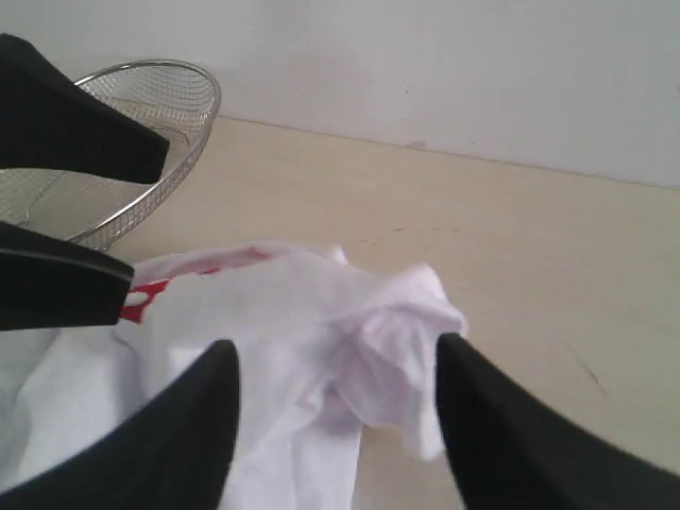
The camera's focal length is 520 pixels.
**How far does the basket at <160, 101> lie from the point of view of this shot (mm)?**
660

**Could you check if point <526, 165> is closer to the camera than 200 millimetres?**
no

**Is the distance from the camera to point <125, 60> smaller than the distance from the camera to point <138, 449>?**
no

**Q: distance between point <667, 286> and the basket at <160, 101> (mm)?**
579

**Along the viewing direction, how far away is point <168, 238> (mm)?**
508

